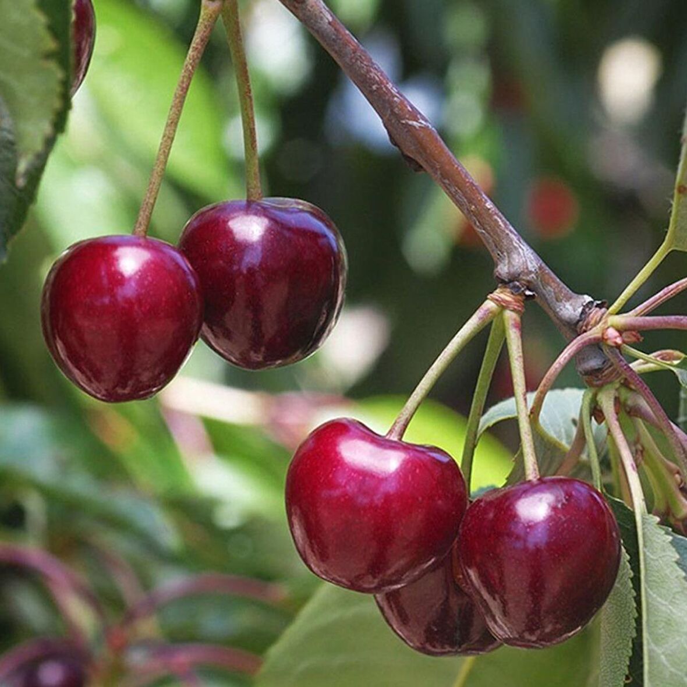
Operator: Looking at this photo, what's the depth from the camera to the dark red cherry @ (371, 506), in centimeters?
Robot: 31.4 cm
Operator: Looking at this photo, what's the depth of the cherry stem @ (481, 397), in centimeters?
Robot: 32.6 cm
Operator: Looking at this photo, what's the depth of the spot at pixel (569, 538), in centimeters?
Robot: 30.7 cm
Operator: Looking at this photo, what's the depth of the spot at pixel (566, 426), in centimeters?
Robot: 38.0 cm
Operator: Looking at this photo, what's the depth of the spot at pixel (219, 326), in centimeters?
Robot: 33.6 cm
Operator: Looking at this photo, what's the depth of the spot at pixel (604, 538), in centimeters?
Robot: 30.9 cm
